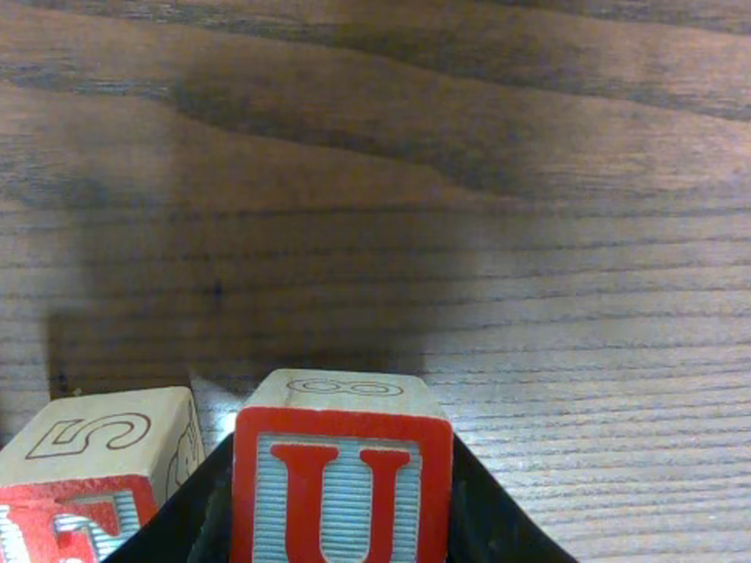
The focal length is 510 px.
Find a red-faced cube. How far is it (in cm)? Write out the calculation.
Location: (344, 435)
Opposite edges: (235, 465), (451, 470)
Apparent size = √((451 − 235)² + (470 − 465)²) = 216 px
True size ≈ 3.1 cm
Depth = focal length × true size ÷ apparent size = 510 × 3.1 ÷ 216 = 7.3 cm
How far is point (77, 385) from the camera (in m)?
0.106
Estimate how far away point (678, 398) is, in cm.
11.6
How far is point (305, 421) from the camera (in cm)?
7.4
